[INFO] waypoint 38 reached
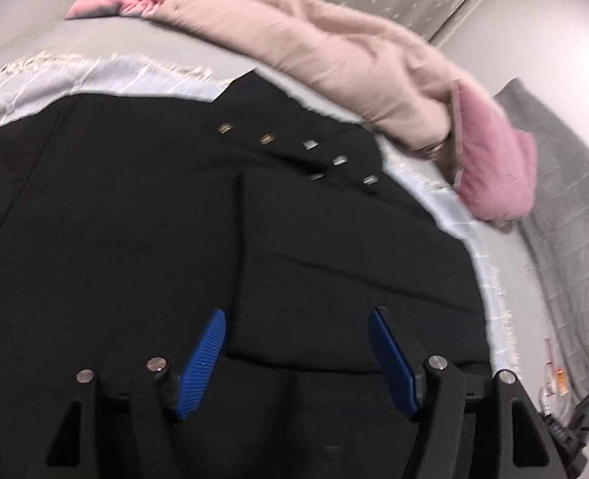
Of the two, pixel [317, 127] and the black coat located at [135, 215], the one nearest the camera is the black coat located at [135, 215].
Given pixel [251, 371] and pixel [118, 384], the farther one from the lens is pixel [251, 371].
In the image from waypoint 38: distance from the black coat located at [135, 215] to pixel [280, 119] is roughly 0.19 metres
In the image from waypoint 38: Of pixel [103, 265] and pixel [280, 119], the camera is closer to pixel [103, 265].
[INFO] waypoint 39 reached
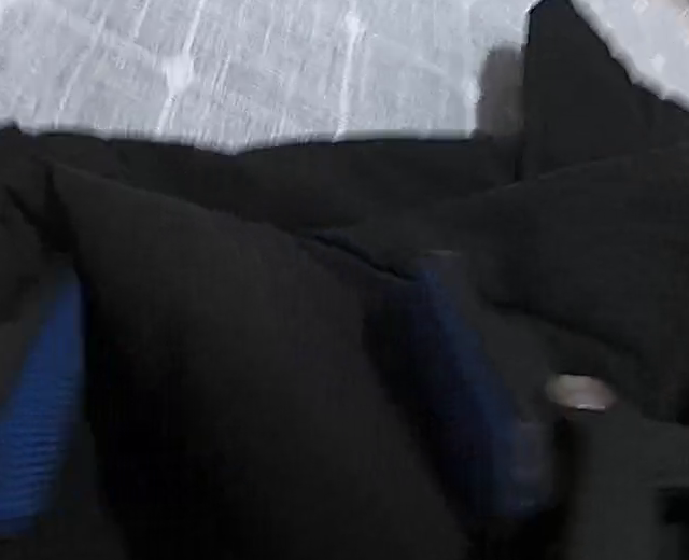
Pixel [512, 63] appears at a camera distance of 0.34 metres.
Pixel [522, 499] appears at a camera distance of 0.07 metres.
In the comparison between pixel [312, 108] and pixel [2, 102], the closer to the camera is pixel [2, 102].
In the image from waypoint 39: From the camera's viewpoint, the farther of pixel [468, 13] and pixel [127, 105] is pixel [468, 13].
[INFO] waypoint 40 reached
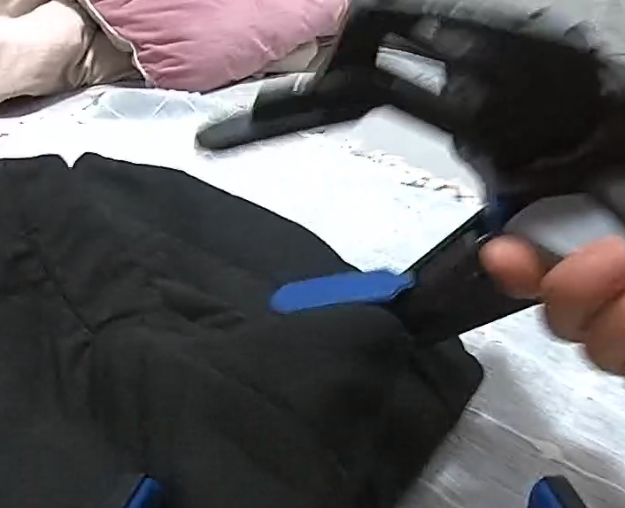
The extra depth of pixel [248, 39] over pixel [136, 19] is 0.13 metres.
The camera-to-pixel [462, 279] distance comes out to 0.20 metres.
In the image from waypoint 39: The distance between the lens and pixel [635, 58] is 0.44 metres.
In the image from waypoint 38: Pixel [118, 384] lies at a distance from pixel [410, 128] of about 0.66 metres.
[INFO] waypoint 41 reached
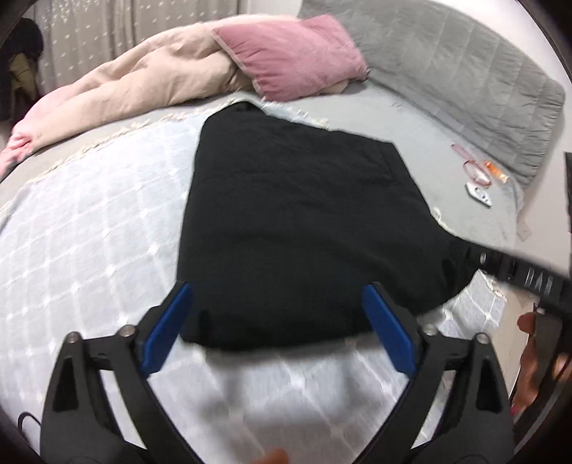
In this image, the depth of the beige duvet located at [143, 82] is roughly 0.48 metres.
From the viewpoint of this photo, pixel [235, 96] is 0.62 metres away.
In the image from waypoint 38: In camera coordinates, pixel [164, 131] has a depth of 0.19 metres.
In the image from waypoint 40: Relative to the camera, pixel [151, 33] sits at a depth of 0.83 metres.
